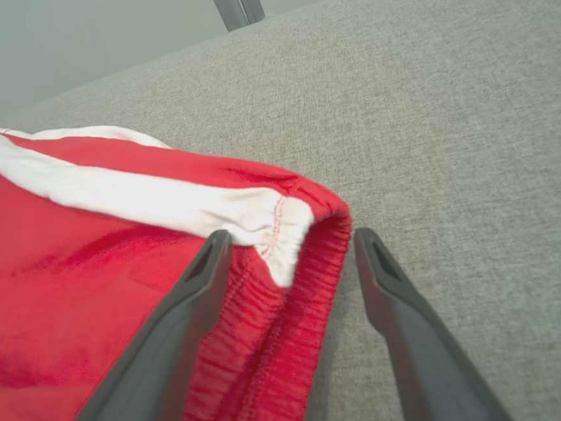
So how far away from us is pixel (327,401) in this picture, in centimetres? Answer: 9.1 centimetres
So how far away from us is the elastic waistband at (261,343) in this picture, in centimetres? Answer: 9.9 centimetres
So how far away from us is pixel (397,169) in this picture, in centimetres? Answer: 12.5 centimetres
So how far away from us is pixel (537,380) in this picture, in centimetres? Answer: 8.0 centimetres
